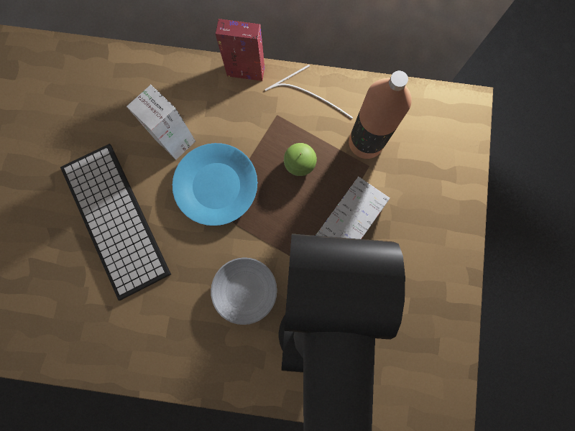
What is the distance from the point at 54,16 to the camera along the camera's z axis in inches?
54.40

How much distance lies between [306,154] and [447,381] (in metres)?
0.599

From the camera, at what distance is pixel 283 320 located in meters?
0.923

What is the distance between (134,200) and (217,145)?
23.7 centimetres

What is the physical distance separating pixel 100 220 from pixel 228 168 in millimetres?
323

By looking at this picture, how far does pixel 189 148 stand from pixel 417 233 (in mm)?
593

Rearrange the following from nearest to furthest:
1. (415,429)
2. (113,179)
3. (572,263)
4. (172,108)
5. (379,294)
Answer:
(379,294)
(172,108)
(415,429)
(113,179)
(572,263)

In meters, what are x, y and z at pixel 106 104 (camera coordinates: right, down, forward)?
(-0.457, -0.280, 1.052)

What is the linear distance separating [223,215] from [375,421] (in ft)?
1.881

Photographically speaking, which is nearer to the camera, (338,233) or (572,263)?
(338,233)

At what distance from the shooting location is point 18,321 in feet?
3.136

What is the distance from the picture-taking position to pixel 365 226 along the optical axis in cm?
93.3

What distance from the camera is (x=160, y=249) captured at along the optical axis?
986 mm

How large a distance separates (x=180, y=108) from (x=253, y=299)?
0.509 metres

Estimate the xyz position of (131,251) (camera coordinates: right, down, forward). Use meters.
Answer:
(-0.363, 0.084, 0.968)

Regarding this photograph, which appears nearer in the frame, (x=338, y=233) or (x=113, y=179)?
(x=338, y=233)

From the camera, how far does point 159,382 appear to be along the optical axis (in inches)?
36.68

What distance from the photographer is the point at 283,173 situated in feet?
3.339

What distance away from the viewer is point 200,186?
1.008 metres

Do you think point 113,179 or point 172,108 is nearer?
point 172,108

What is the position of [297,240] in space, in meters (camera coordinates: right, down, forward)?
(0.011, 0.026, 0.444)

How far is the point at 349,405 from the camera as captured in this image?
1.488 ft

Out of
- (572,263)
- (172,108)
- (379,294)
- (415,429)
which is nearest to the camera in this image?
(379,294)
